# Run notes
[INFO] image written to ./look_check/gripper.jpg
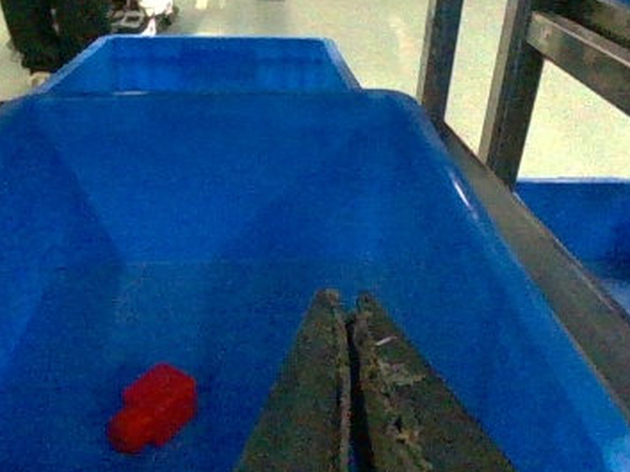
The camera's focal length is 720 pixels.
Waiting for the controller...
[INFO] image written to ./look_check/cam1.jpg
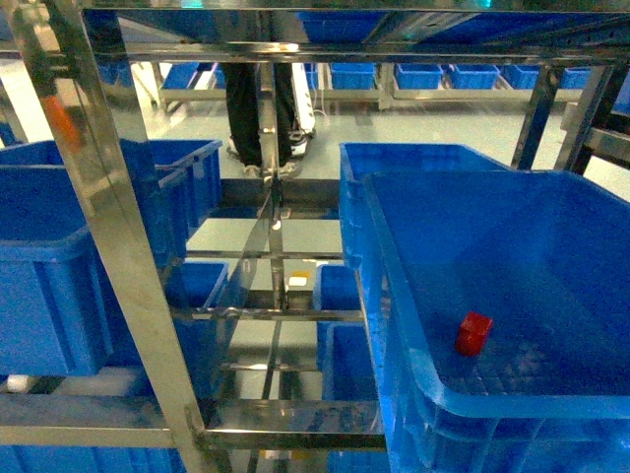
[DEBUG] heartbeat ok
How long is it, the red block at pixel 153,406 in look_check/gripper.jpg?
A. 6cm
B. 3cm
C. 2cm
A

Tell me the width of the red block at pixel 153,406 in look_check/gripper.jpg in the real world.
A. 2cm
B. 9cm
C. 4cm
C

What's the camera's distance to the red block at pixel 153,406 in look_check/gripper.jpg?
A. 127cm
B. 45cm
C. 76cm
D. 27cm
B

